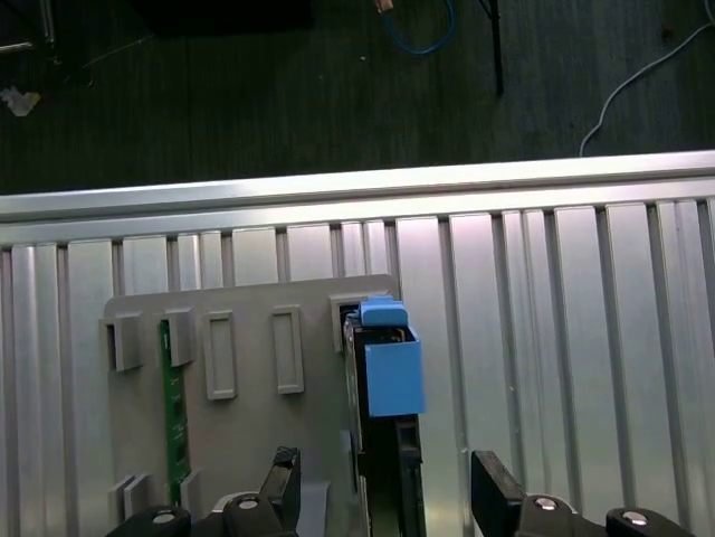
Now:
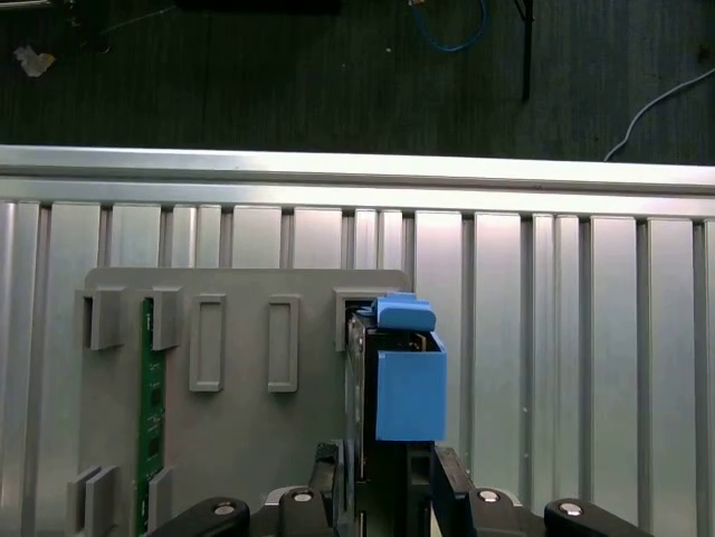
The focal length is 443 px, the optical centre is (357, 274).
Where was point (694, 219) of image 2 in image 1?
[647, 203]
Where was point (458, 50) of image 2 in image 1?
[430, 52]
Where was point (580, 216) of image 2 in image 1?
[544, 209]
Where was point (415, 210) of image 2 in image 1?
[395, 219]
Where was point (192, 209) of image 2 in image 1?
[194, 236]
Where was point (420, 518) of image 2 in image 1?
[413, 477]
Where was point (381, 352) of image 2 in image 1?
[367, 346]
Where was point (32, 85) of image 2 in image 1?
[20, 124]
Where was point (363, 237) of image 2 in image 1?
[351, 247]
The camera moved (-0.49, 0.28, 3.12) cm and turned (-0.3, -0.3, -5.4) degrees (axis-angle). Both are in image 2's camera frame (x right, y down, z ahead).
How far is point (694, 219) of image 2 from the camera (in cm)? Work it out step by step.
In image 1: (647, 203)
Lens distortion: small
Without the rotation = (647, 203) rotated by (0.3, 0.3, 5.4) degrees = (656, 228)
Shift in x = 656 − 694 = -38 px
Pixels from centre = 656 − 357 = 299 px
Depth = (focal length × move right − pixels from centre × move ahead) ÷ shift = (443 × (-0.49) − 299 × 3.12) ÷ (-38) = (-217.07 − 932.88) ÷ (-38) = -1149.95 ÷ (-38) = 30.3 cm
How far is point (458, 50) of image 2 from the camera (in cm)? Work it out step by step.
In image 1: (430, 52)
Lens distortion: small
Without the rotation = (430, 52) rotated by (0.3, 0.3, 5.4) degrees = (453, 57)
Shift in y = 57 − 50 = 7 px, too small to triangulate
Depth by eye ≈ 115.1 cm
